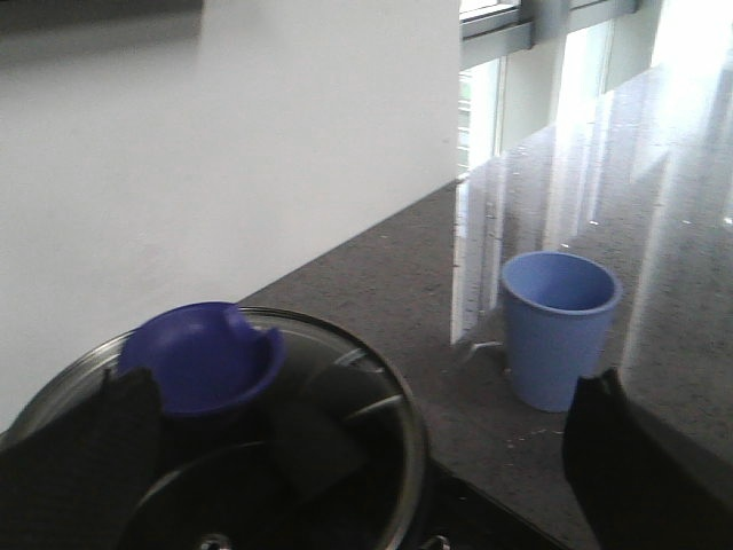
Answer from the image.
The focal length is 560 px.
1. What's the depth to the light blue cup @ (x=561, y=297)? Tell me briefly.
Maybe 44.3 centimetres.
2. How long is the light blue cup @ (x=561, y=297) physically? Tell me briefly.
Maybe 12.0 centimetres.
